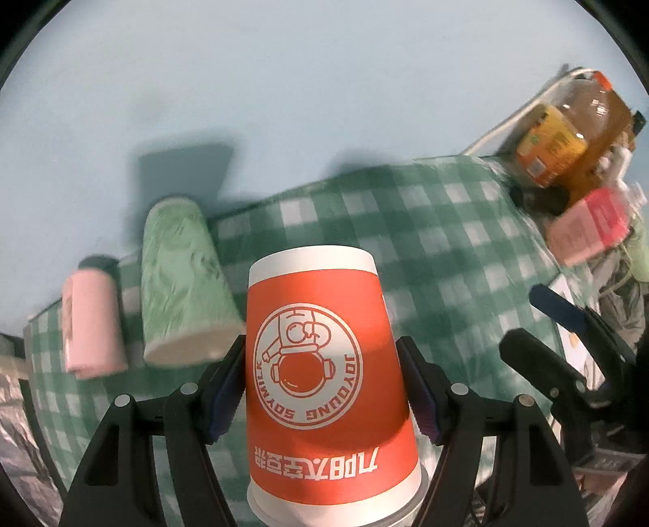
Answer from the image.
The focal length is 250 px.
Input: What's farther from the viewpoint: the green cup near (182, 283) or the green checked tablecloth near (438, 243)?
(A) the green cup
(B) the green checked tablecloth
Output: B
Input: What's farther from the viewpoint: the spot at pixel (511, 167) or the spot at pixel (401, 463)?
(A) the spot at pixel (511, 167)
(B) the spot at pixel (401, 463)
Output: A
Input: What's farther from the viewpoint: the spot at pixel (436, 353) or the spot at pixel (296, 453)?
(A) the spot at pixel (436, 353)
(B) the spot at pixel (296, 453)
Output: A
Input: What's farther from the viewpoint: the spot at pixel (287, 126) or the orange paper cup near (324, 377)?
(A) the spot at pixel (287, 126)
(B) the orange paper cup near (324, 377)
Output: A
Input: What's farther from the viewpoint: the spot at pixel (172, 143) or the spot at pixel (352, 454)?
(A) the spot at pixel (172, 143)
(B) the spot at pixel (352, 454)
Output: A
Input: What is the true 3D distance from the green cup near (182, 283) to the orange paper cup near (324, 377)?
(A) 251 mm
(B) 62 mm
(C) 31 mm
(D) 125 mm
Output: D
